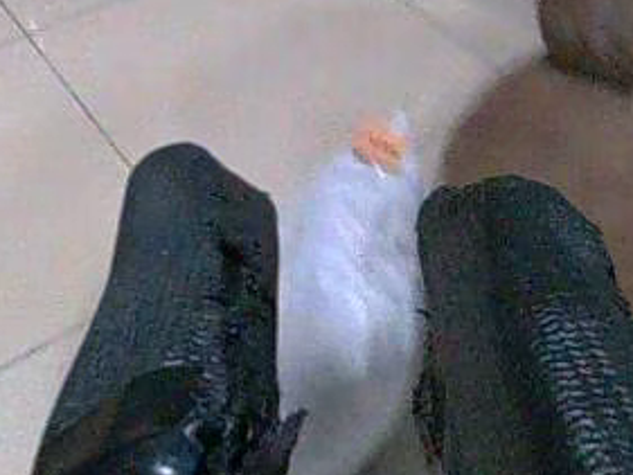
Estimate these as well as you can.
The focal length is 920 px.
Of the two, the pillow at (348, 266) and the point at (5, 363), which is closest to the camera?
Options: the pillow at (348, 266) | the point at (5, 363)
the pillow at (348, 266)
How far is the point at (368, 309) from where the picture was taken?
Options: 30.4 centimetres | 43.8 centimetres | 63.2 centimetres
63.2 centimetres
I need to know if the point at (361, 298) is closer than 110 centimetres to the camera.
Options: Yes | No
Yes
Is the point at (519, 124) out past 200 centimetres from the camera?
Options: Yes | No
No
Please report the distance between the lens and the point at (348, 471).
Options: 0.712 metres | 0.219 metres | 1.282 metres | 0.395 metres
0.712 metres
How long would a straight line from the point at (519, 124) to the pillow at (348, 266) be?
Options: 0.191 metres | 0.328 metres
0.191 metres
